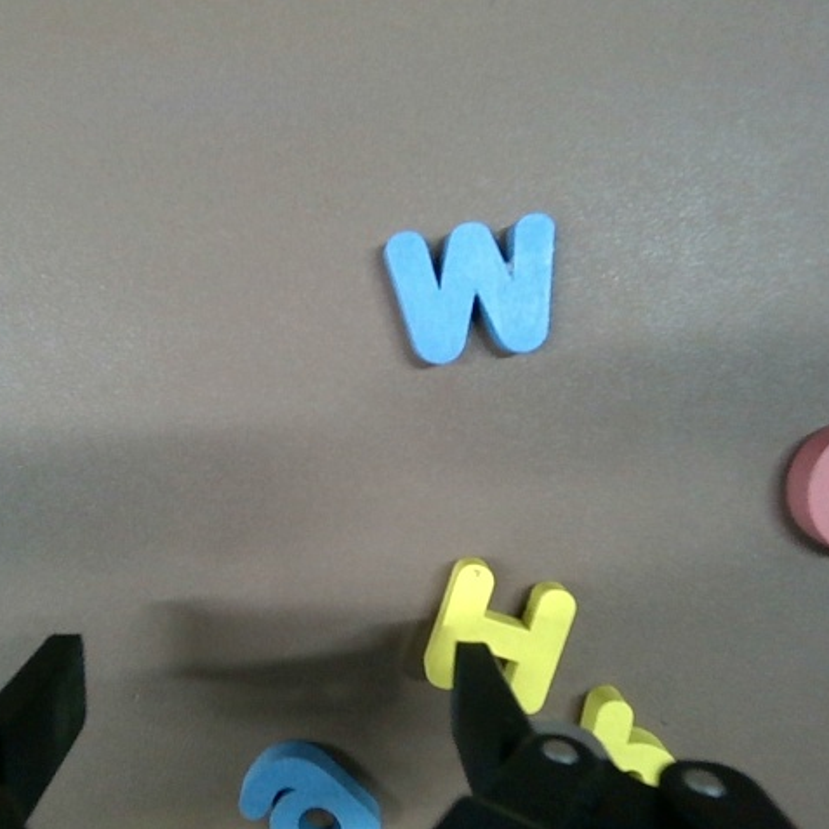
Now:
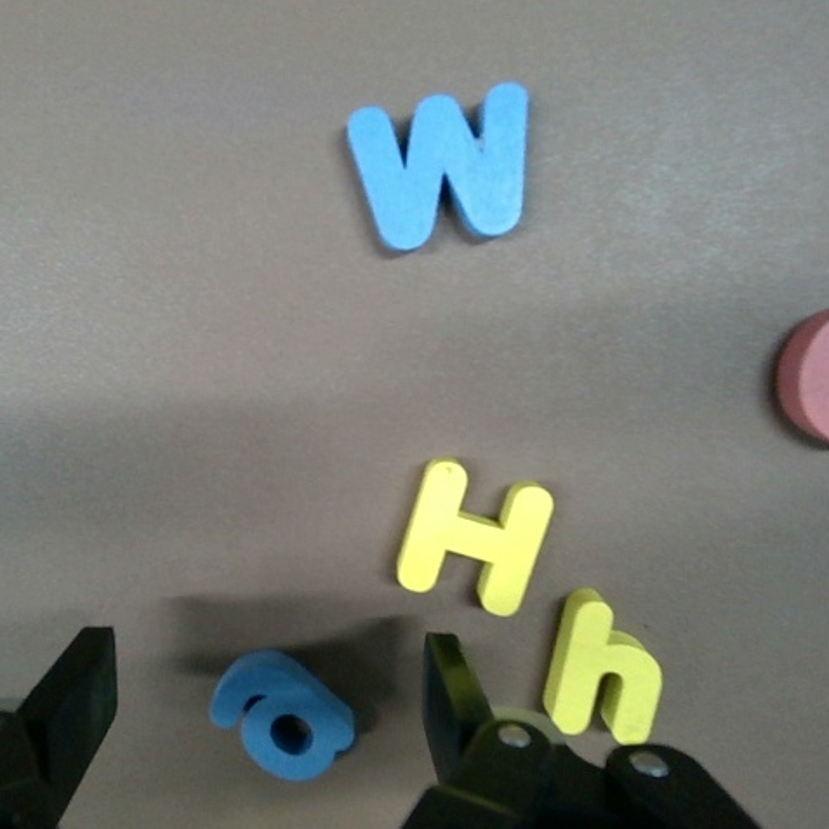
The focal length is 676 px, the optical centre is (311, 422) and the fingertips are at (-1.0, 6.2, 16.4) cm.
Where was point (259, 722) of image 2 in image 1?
[287, 815]
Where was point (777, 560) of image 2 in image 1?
[789, 661]
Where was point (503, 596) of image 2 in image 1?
[527, 693]
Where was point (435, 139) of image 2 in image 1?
[468, 262]
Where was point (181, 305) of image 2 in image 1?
[214, 396]
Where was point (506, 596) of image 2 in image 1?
[530, 693]
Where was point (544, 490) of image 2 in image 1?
[567, 592]
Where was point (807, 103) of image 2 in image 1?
[810, 236]
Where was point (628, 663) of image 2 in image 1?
[647, 760]
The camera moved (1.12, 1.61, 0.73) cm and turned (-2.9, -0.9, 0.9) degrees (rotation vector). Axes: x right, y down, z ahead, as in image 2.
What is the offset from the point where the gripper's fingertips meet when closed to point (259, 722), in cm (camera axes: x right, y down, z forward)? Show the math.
Match in image 1: (287, 815)
Lens distortion: small
With the camera's turn undone = (287, 815) rotated by (2.9, 0.9, -0.9) degrees = (304, 771)
Parallax in y = 771 − 722 = 49 px
Pixels from centre = 771 − 422 = 349 px
Depth = (focal length × move down − pixels from centre × move ahead) / parallax = (676 × 1.61 − 349 × 0.73) / 49 = (1088.36 − 254.77) / 49 = 833.59 / 49 = 17.0 cm
Right of the camera = (x − centre x) × depth / focal length = (259 − 311) × 17.0 / 676 = -1.3 cm
Down from the camera = (y − centre y) × depth / focal length = (722 − 422) × 17.0 / 676 = 7.5 cm
Offset = (right, down, depth) − fingertips = (-1.3, 7.5, 17.0) − (-1.0, 6.2, 16.4) = (-0.3, 1.3, 0.6) cm
Between the fingers? maybe
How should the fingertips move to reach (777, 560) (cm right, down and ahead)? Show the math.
Match in image 1: (789, 661)
Lens distortion: small
With the camera's turn undone = (789, 661) rotated by (2.9, 0.9, -0.9) degrees = (801, 618)
Parallax in y = 618 − 560 = 58 px
Pixels from centre = 618 − 422 = 196 px
Depth = (focal length × move down − pixels from centre × move ahead) / parallax = (676 × 1.61 − 196 × 0.73) / 58 = (1088.36 − 143.08) / 58 = 945.28 / 58 = 16.3 cm
Right of the camera ≈ 11.4 cm
Down from the camera ≈ 3.4 cm
Offset = (right, down, depth) − fingertips = (11.4, 3.4, 16.3) − (-1.0, 6.2, 16.4) = (12.4, -2.8, -0.1) cm
Between the fingers? no
